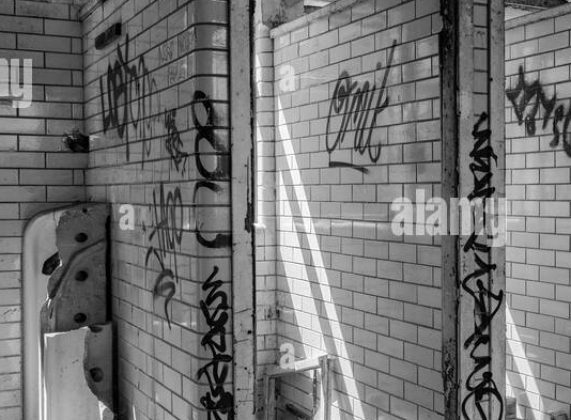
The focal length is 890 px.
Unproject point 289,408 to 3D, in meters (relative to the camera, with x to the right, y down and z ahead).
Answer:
(0.03, 1.50, 6.74)

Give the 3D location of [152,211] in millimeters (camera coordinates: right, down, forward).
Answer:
(-638, 12, 4593)

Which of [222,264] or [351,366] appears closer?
[222,264]

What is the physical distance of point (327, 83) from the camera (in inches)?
230

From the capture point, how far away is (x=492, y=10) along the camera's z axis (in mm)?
4359

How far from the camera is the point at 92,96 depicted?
6.00 m

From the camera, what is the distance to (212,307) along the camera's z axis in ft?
12.7

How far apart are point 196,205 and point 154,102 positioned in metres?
0.82

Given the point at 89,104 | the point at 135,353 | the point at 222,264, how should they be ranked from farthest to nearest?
the point at 89,104 > the point at 135,353 > the point at 222,264

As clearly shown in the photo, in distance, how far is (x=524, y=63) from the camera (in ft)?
19.5

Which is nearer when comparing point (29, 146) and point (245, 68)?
point (245, 68)

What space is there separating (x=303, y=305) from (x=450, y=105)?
263 cm

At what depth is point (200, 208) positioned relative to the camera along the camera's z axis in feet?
12.8

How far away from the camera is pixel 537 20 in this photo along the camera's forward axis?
5771 millimetres

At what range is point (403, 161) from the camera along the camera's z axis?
190 inches

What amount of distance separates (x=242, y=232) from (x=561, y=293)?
2612 mm

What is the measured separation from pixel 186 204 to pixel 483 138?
1.45m

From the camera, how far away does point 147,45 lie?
469 cm

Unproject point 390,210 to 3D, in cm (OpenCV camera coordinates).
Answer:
(59, 0, 501)

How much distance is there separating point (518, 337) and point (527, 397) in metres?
0.42

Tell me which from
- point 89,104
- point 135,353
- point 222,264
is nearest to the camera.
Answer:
point 222,264

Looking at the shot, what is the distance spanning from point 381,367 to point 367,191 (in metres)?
1.06

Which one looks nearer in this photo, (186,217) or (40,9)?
(186,217)
